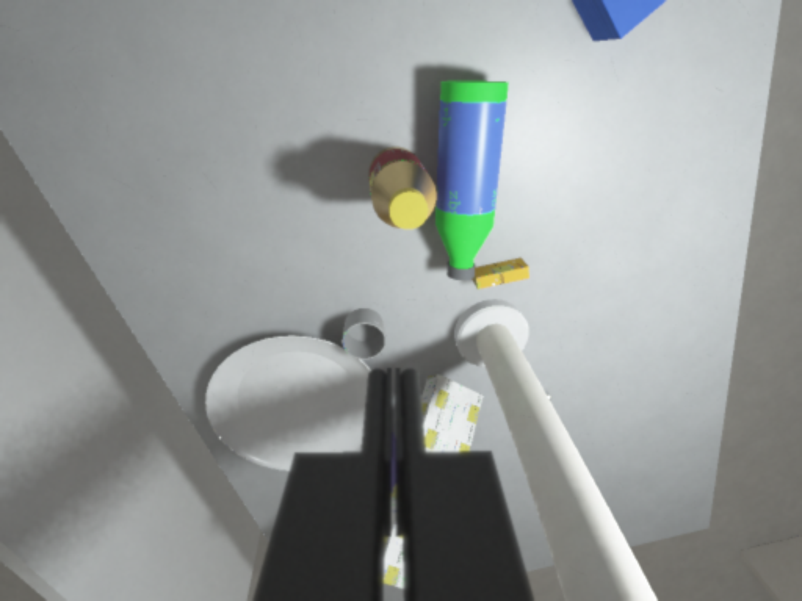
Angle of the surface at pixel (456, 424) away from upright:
43 degrees
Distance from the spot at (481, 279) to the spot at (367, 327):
15 centimeters
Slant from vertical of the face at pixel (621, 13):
89 degrees
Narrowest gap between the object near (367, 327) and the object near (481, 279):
12 centimeters
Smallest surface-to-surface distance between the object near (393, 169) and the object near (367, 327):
13 centimeters
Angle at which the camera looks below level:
62 degrees
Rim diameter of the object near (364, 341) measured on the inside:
5 centimeters
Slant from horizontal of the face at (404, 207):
0 degrees
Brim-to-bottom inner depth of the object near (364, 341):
3 centimeters
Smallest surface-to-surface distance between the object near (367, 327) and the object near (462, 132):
10 centimeters
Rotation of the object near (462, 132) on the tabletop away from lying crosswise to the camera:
90 degrees
